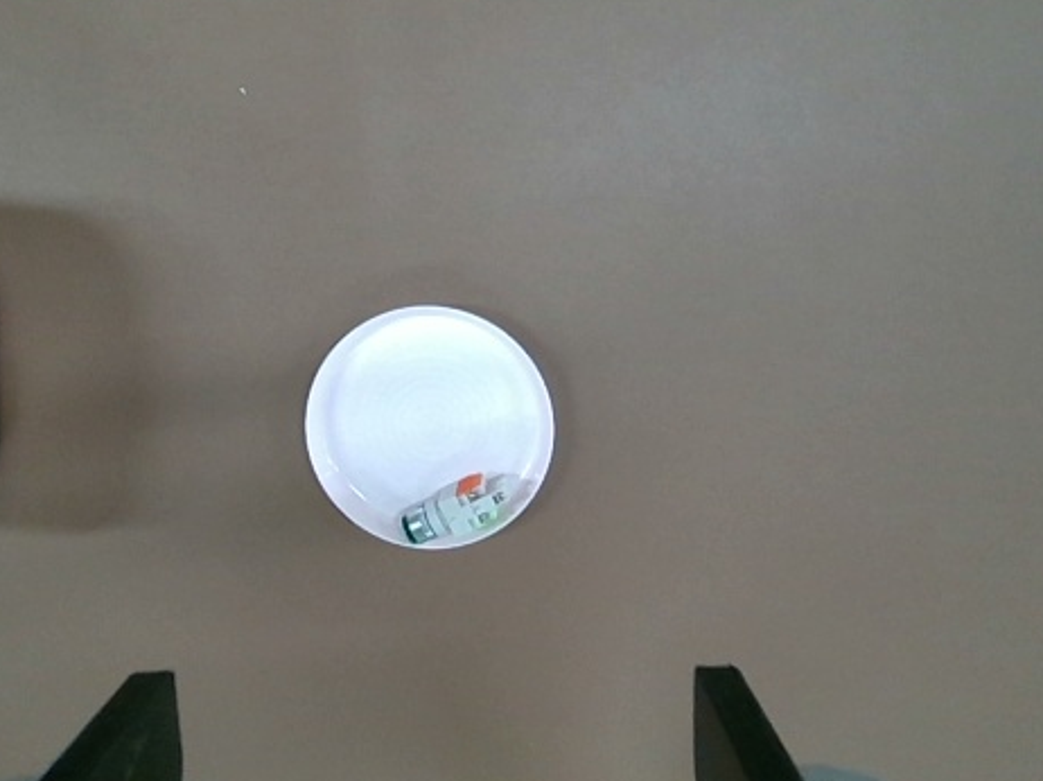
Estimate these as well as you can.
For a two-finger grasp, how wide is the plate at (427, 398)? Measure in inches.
7.1
